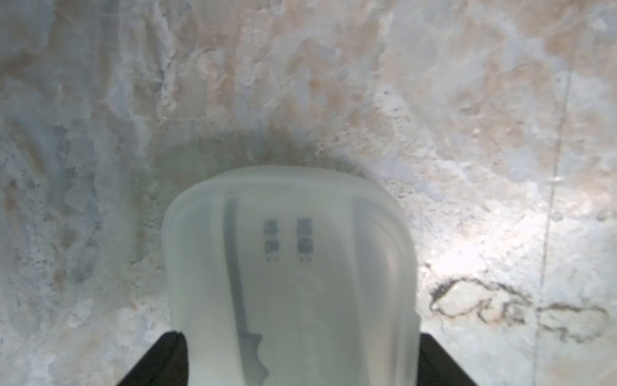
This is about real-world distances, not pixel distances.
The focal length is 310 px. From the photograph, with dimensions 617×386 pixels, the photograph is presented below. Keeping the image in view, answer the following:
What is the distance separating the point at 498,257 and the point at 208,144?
0.097m

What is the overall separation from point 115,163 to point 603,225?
15.4cm

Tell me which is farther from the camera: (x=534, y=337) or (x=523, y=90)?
(x=534, y=337)

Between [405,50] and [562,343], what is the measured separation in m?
0.103

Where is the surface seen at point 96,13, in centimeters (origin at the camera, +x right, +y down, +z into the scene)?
(-6.5, -5.2, 9.0)

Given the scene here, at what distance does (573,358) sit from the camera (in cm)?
11.1

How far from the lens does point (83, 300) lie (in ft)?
0.400

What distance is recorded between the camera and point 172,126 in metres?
0.099

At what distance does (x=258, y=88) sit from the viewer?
93 millimetres

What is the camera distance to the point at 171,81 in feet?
0.310

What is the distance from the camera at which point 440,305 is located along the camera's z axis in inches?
4.16

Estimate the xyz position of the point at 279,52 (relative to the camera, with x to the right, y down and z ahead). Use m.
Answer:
(-0.009, -0.039, 0.090)

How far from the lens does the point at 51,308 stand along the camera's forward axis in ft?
0.407

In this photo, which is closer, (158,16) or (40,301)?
(158,16)

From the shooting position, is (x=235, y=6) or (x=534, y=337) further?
(x=534, y=337)

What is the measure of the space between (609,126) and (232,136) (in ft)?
0.355

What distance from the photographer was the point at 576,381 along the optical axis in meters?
0.114
